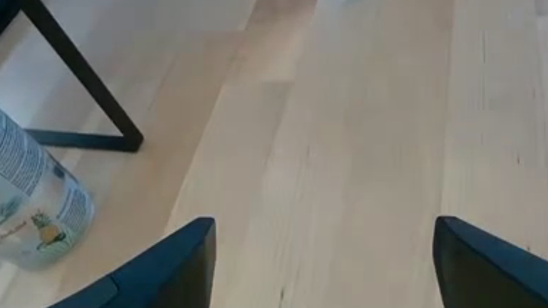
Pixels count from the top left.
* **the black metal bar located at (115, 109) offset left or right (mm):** left by 102
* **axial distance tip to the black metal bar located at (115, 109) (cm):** 16
